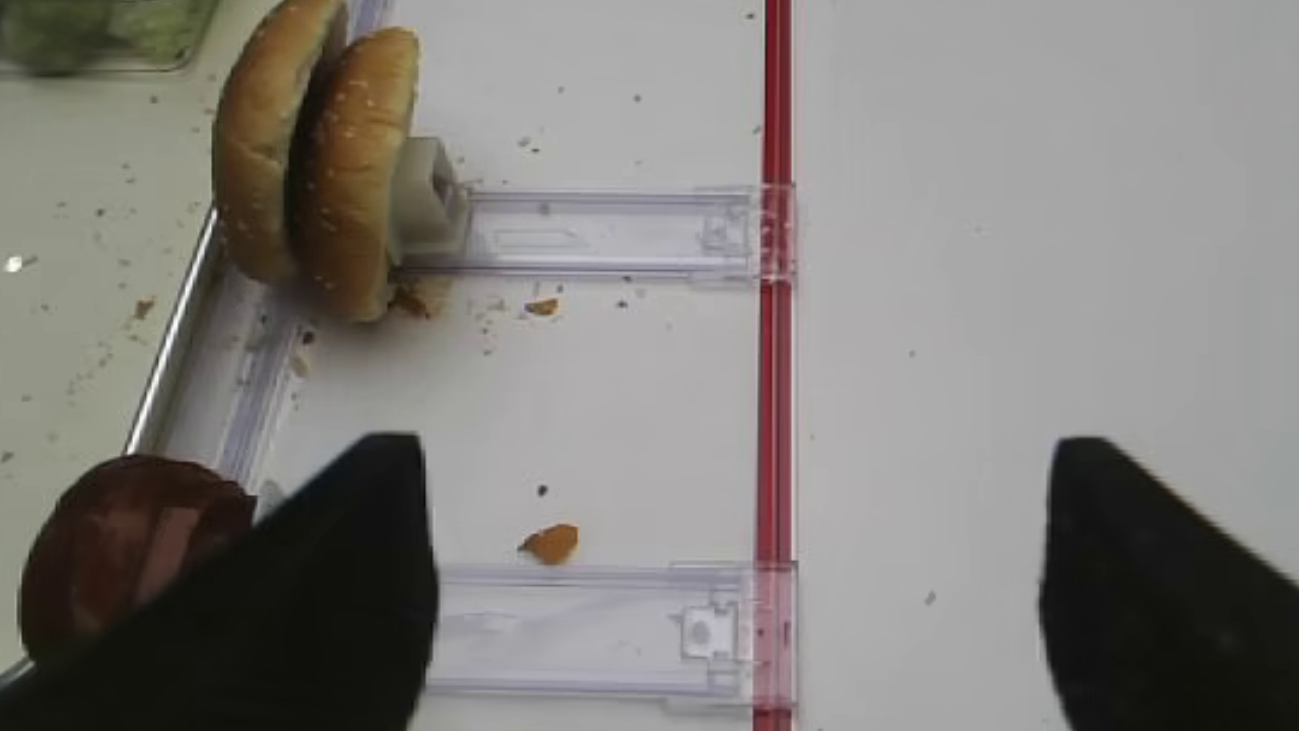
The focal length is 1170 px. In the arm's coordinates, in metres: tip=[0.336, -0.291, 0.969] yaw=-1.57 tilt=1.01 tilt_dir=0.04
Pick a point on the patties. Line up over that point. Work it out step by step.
Patties: pixel (121, 554)
Spot straight below the gripper: below the picture
Offset right in the picture ≈ -0.153 m
Offset up in the picture ≈ 0.053 m
Picture right, in the arm's axes = (cos(yaw), sin(yaw)) = (cos(-1.57), sin(-1.57)) = (0.001, -1.000)
Picture up, in the arm's axes = (-sin(yaw), cos(yaw)) = (1.000, 0.001)
Move = offset right × picture right + offset up × picture up = -0.153 × (0.001, -1.000) + 0.053 × (1.000, 0.001) = (0.053, 0.153) m
Target = tip + move = (0.336, -0.291) + (0.053, 0.153) = (0.389, -0.138) m
Distance to move = √(0.053² + 0.153²) = 0.162 m
Lined up before moving (within 0.02 m)? 0.162 ≥ 0.02, so no
